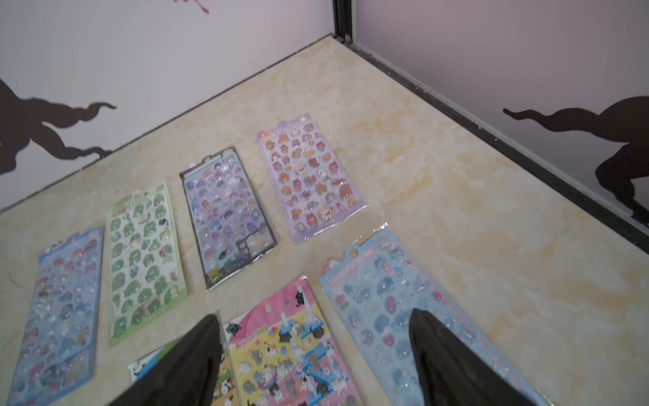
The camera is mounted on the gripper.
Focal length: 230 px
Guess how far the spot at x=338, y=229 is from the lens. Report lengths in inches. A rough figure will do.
Around 11 in.
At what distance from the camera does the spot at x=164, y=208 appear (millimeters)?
I'd estimate 346 mm.
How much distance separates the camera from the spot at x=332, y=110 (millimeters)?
About 386 mm.
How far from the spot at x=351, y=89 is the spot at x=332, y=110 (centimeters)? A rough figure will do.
Roughly 6 cm.
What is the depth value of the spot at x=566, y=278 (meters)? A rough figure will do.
Looks like 0.21 m.
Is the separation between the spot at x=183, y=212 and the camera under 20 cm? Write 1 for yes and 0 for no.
0
